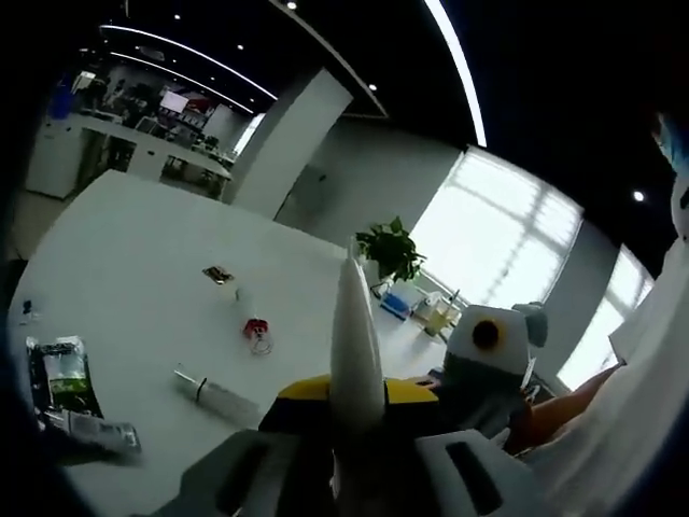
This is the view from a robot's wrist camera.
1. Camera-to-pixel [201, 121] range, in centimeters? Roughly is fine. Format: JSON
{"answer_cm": 383}
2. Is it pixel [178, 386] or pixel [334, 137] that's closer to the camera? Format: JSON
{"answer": "pixel [178, 386]"}
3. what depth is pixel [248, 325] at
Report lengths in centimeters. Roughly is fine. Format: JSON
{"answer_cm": 35}
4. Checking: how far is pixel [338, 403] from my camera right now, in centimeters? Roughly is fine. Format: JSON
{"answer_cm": 8}
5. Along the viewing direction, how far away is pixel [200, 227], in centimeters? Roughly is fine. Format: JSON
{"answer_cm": 60}
